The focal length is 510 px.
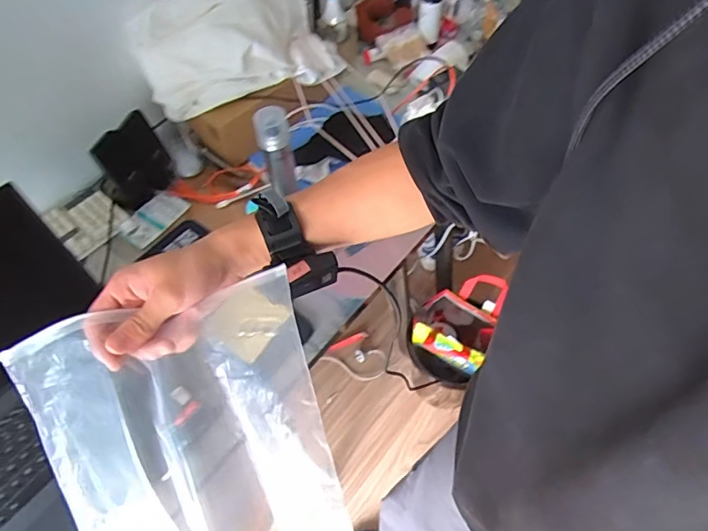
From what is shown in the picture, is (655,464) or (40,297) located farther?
(40,297)

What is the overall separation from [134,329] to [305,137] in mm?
760

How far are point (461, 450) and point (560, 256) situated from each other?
298mm

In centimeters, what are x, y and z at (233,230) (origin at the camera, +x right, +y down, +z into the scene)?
(-10.7, -3.2, 45.2)

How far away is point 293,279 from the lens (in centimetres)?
46.3

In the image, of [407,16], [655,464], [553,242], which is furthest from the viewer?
[407,16]

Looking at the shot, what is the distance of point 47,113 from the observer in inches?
44.58

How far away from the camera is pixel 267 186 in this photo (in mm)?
1080

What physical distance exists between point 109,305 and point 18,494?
0.432 metres

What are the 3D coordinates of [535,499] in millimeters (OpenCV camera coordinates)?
(136, 175, 380)

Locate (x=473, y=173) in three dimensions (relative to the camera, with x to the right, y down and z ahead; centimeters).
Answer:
(9.5, -7.4, 40.1)

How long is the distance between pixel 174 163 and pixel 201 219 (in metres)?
0.145

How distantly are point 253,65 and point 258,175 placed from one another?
0.222 metres

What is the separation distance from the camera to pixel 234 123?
39.88 inches

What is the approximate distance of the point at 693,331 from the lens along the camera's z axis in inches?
9.13

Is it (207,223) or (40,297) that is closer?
(40,297)

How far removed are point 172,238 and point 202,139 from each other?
228 millimetres

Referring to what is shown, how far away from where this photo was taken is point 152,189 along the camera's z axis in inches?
41.73

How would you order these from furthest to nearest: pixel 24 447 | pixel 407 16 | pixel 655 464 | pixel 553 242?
pixel 407 16 > pixel 24 447 > pixel 553 242 > pixel 655 464

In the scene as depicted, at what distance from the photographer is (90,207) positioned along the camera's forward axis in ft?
3.364

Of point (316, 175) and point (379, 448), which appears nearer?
point (316, 175)

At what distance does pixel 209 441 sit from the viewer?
2.608 feet

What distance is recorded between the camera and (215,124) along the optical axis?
3.438 ft
